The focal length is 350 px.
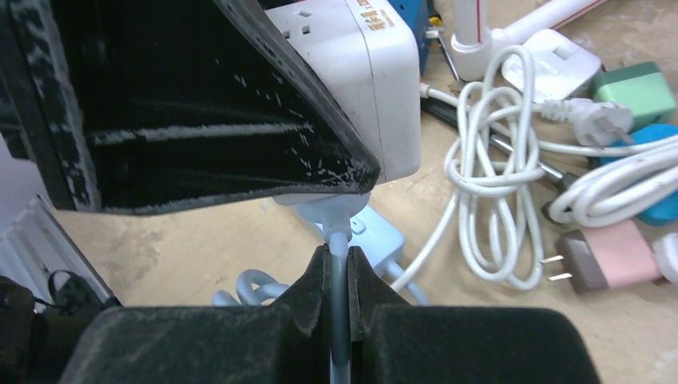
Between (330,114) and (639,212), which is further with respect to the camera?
(639,212)

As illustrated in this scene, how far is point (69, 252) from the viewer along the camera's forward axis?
0.442 metres

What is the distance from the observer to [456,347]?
0.031 m

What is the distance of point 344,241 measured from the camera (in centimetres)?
12.8

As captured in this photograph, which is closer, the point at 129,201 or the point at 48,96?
the point at 48,96

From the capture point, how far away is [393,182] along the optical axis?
324mm

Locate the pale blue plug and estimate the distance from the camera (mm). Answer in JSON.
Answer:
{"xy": [324, 210], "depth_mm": 126}

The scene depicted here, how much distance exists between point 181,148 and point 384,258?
202 mm

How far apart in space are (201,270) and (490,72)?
1.092 feet

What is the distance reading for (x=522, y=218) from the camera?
25.2 cm

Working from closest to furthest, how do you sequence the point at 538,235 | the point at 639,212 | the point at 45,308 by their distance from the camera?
1. the point at 639,212
2. the point at 538,235
3. the point at 45,308

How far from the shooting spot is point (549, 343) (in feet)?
0.103

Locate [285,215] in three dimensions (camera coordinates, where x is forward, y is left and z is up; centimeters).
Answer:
(35.2, 6.0, -1.9)

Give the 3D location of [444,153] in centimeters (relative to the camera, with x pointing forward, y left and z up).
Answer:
(31.7, -9.1, 4.0)

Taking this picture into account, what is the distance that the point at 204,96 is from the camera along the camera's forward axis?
8.0cm

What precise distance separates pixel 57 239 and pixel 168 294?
229 mm

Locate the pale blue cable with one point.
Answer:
(340, 250)

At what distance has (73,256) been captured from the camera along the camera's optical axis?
17.22 inches
